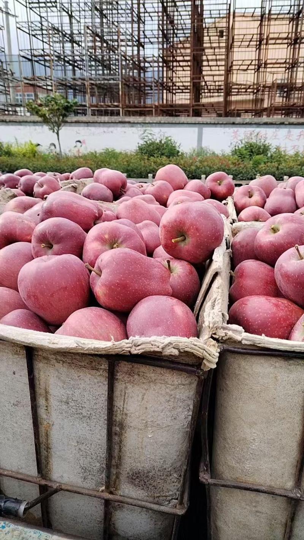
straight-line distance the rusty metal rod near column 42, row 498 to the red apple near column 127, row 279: 276 mm
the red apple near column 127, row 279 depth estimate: 617 mm
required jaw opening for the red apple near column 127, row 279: 75 mm
